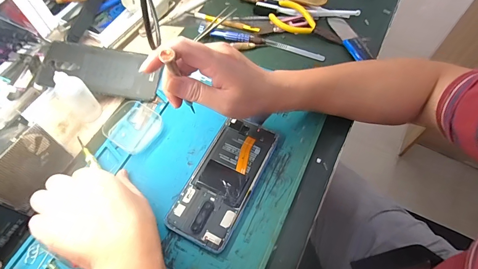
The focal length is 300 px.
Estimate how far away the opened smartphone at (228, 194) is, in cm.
35.7
